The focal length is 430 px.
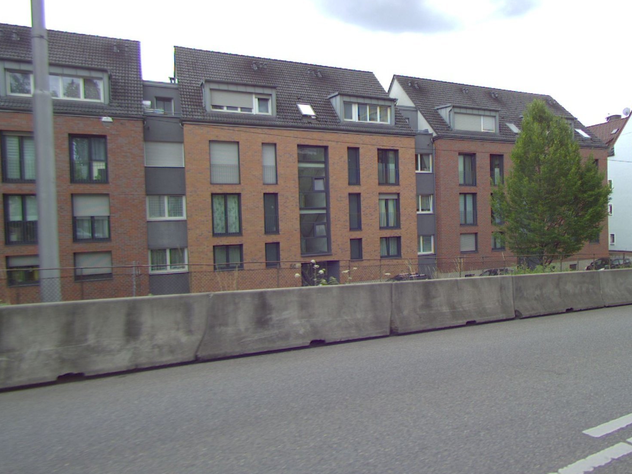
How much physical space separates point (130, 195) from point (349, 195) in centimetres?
1242

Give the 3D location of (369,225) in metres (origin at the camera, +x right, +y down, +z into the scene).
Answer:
(3.49, -0.72, 27.05)

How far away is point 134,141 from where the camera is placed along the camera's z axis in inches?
875

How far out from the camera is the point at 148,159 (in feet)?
76.6

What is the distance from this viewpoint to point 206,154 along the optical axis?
76.9ft

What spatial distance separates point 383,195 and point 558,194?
44.6ft

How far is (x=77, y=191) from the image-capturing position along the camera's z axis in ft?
71.2

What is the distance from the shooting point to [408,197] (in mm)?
27979

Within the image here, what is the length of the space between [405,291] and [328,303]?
1476mm

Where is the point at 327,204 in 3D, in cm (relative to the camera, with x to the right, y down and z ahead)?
(76, -193, 2638)

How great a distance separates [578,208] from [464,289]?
10136 millimetres

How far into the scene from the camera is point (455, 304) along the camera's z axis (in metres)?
7.65

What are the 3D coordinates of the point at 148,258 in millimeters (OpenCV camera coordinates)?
(-8900, 1091, 23544)

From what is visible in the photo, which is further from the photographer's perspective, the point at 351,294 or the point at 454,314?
the point at 454,314

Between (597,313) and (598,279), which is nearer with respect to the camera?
(597,313)

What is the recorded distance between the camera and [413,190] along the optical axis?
92.6 ft

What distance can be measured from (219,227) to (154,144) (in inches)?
213

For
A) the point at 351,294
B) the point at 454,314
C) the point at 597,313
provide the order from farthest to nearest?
1. the point at 597,313
2. the point at 454,314
3. the point at 351,294

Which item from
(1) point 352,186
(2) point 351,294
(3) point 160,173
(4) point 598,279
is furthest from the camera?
(1) point 352,186

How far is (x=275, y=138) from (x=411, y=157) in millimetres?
9309

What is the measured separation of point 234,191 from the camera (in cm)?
2446

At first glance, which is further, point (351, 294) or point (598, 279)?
point (598, 279)

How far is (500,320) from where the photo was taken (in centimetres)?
781
